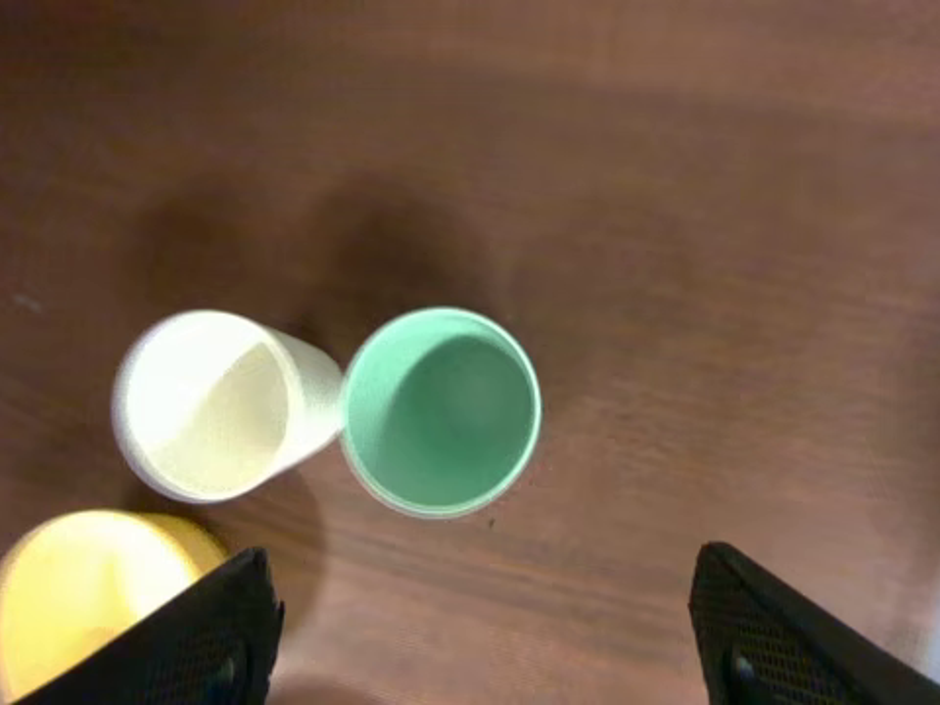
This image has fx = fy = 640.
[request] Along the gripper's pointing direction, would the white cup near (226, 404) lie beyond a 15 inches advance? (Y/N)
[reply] N
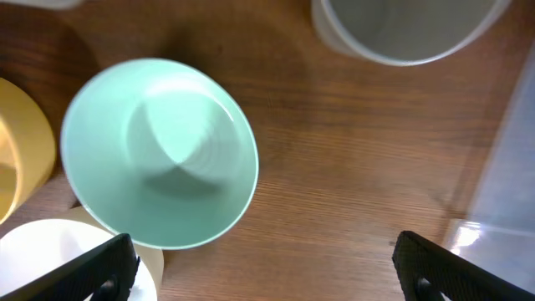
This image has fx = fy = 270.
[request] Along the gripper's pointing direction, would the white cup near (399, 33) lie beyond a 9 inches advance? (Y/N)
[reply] N
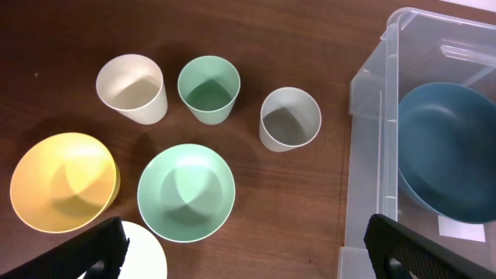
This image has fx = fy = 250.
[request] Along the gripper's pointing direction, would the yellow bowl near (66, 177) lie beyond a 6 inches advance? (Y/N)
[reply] Y
